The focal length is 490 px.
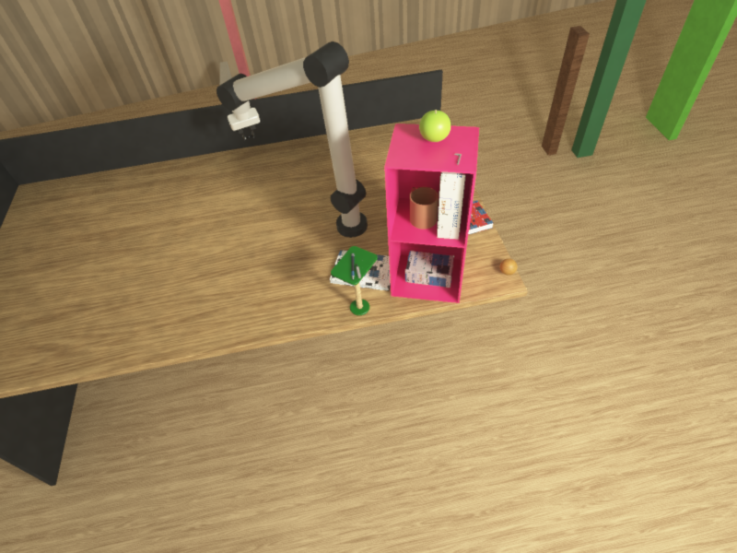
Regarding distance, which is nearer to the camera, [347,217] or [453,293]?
[453,293]

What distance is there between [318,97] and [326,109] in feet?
2.377

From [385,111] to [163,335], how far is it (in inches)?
53.66

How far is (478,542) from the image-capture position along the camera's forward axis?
71.17 inches

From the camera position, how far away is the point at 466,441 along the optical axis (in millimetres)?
2050

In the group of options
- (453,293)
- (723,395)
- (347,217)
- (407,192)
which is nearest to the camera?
(407,192)

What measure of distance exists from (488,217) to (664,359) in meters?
1.153

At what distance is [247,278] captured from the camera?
1.737 m

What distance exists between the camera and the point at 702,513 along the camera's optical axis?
181.9cm

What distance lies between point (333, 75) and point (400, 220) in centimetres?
45.4

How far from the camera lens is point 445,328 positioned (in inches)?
94.89

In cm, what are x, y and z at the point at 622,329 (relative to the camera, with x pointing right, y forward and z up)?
(121.2, 234.2, -25.3)

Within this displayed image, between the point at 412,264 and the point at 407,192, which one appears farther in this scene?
the point at 412,264

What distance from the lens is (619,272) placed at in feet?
8.402

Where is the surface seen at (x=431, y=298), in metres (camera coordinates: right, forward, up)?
(0.209, 1.623, -0.072)

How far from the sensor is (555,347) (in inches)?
90.62

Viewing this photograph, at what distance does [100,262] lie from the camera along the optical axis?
1.837 metres

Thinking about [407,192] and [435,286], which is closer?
[407,192]

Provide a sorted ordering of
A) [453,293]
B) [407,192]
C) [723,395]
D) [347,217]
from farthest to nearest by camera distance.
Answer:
[723,395] > [347,217] > [453,293] > [407,192]

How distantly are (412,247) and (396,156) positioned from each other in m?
0.511

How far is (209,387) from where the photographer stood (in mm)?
2288

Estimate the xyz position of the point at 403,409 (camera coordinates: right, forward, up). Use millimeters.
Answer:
(152, 2156, -585)

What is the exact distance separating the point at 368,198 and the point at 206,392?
3.852 feet
